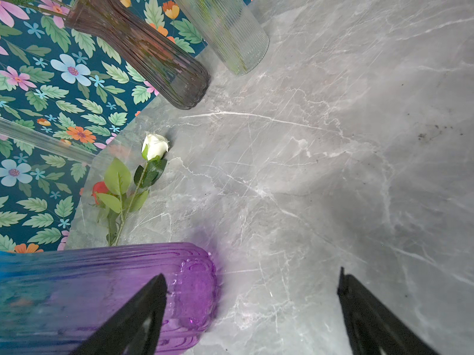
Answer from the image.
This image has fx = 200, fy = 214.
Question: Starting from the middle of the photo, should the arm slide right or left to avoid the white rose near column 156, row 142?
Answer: right

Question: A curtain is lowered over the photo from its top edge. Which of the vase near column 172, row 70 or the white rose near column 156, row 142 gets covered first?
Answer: the vase

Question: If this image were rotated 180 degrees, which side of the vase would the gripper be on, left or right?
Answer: left

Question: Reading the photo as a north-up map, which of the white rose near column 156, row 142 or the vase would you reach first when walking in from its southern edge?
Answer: the white rose

